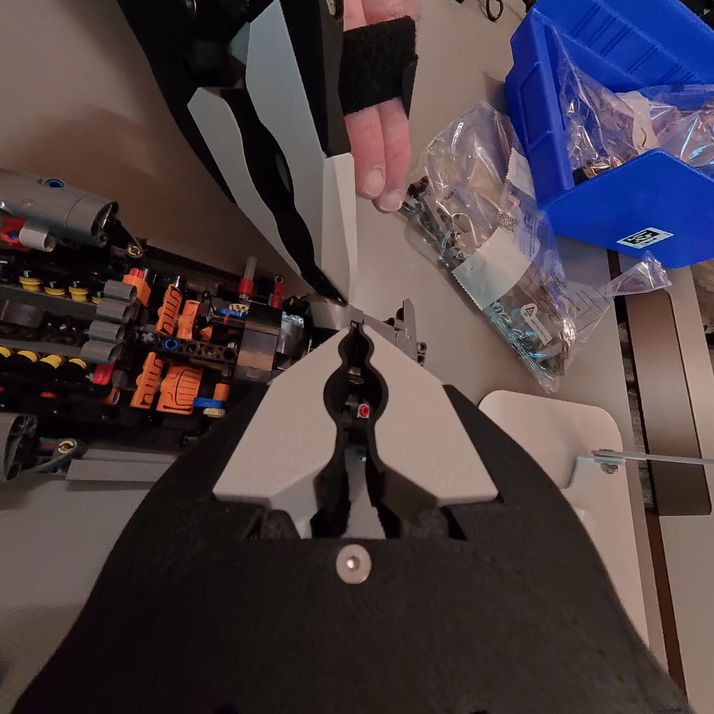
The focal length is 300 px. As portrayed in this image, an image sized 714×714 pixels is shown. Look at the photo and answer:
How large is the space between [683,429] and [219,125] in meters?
0.49

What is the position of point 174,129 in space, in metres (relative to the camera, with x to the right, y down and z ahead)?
(-0.116, -0.144, 0.190)

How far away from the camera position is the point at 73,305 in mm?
128

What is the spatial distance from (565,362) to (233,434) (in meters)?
0.28

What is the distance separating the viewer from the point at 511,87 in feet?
1.02

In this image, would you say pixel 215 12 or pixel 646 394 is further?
pixel 646 394

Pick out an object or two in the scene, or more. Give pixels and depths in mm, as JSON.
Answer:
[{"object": "white coded sticker", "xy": [644, 237], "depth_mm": 314}, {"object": "model", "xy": [154, 340], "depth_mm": 131}, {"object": "grey panel", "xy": [390, 328], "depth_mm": 173}, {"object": "blue bin", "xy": [618, 154], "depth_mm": 296}]

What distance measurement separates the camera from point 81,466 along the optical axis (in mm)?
128

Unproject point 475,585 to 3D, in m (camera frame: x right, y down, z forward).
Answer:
(0.019, 0.036, 0.047)

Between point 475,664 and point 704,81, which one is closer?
point 475,664

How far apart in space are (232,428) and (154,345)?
0.261ft

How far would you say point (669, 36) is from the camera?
1.004 feet

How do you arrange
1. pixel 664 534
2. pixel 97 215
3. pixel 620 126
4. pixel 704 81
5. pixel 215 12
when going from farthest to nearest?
pixel 704 81 > pixel 620 126 > pixel 664 534 > pixel 97 215 > pixel 215 12

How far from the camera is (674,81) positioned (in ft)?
1.13

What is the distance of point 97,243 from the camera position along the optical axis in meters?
0.13

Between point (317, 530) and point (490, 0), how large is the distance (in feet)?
1.96

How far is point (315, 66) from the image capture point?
9.2cm

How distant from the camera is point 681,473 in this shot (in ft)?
1.01
